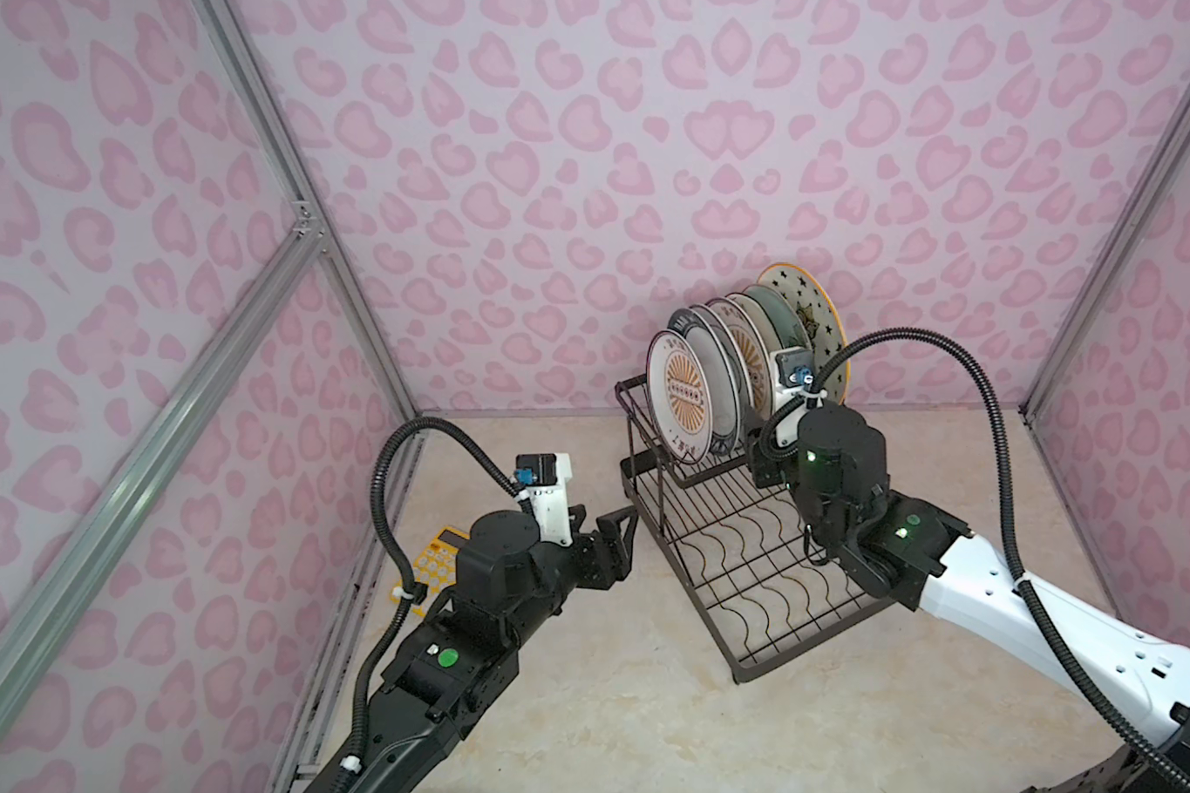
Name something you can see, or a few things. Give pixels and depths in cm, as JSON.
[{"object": "aluminium frame bars", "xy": [34, 624], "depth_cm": 53.2}]
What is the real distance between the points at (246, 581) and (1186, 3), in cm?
135.0
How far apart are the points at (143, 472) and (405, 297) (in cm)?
52.7
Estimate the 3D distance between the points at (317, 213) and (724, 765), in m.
0.95
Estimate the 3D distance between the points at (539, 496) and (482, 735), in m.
0.42
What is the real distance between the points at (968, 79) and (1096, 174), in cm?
25.2
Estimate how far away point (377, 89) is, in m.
0.84
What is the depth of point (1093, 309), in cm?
106.0
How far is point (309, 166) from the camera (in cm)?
90.7
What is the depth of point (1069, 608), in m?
0.47
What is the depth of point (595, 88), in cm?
84.7
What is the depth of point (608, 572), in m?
0.64
